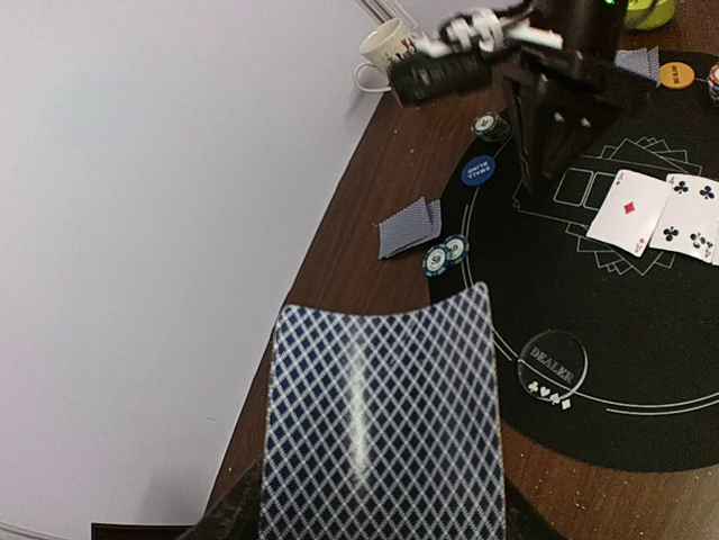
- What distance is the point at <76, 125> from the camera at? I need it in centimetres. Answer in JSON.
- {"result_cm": 38.8}
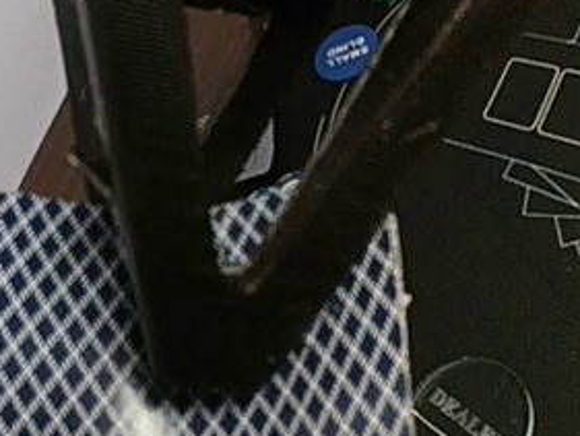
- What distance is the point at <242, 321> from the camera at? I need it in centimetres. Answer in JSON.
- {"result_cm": 8.1}
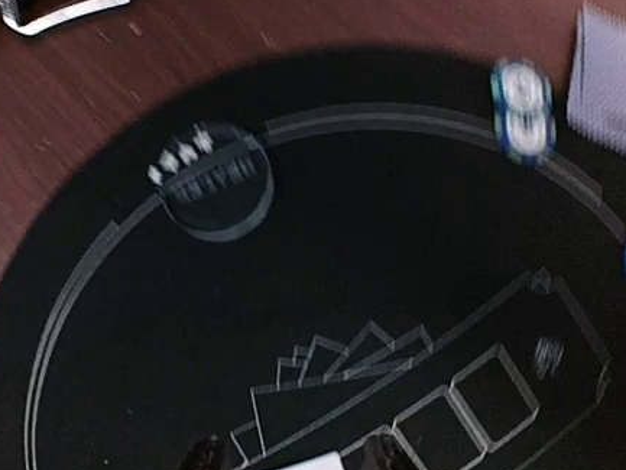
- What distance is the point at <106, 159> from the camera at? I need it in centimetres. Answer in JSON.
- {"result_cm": 26.6}
